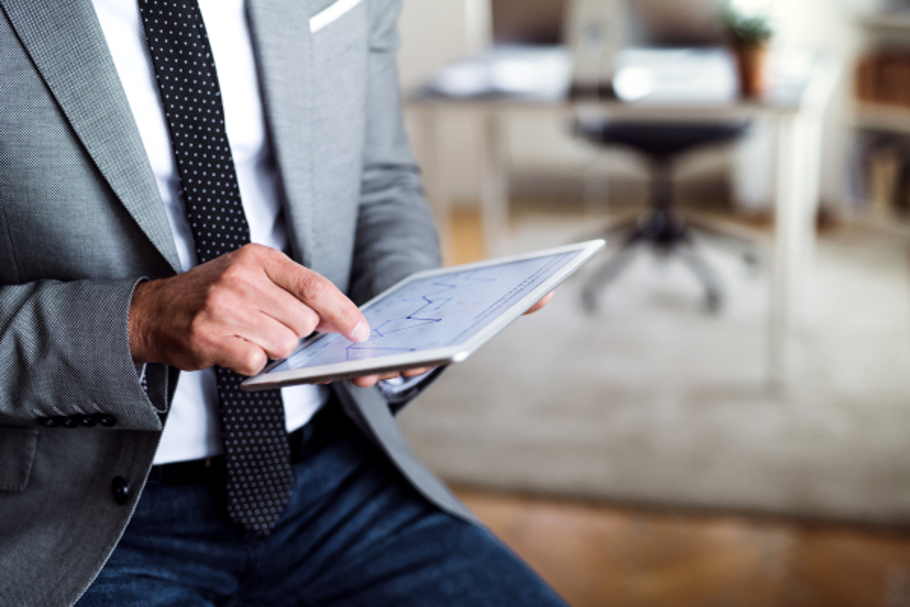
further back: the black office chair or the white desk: The black office chair
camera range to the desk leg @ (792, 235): 3.35 meters
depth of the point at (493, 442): 3.24 meters
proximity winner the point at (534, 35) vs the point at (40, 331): The point at (40, 331)
